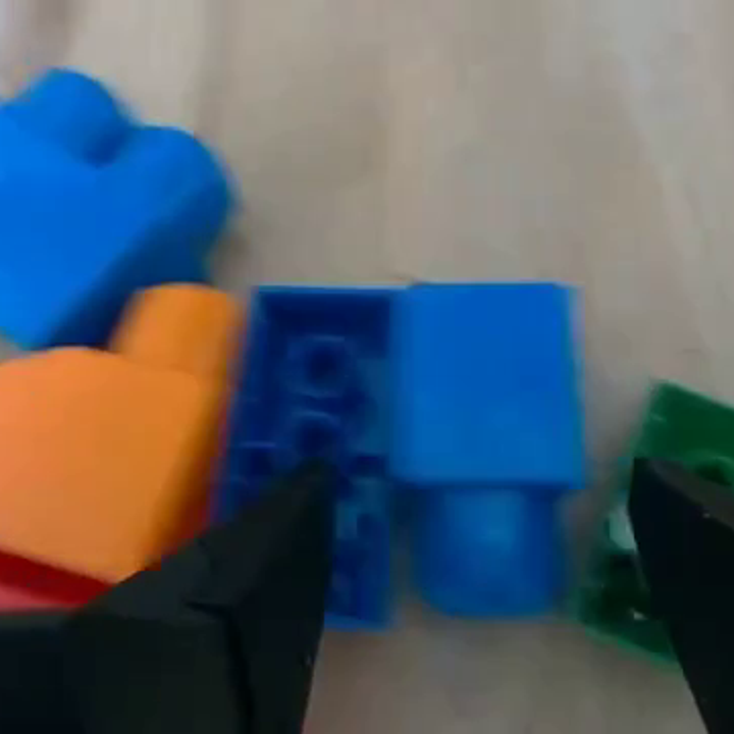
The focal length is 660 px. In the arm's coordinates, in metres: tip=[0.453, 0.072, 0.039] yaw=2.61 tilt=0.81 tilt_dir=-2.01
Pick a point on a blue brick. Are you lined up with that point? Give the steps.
Blue brick: at (474, 437)
Where the gripper would land if lowered vertically: (489, 481)
Gap right in the image ≈ -0.002 m
Gap up in the image ≈ 0.008 m
Image right, in the arm's axes = (cos(yaw), sin(yaw)) = (cos(2.61), sin(2.61)) = (-0.862, 0.507)
Image up, in the arm's axes = (-sin(yaw), cos(yaw)) = (-0.507, -0.862)
Move = gap right × image right + gap up × image up = -0.002 × (-0.862, 0.507) + 0.008 × (-0.507, -0.862) = (-0.002, -0.008) m
New position = tip + move = (0.453, 0.072) + (-0.002, -0.008) = (0.451, 0.064) m
Length of the move = √((-0.002)² + (-0.008)²) = 0.008 m
Lined up (within 0.02 m)? 0.008 < 0.02, so yes
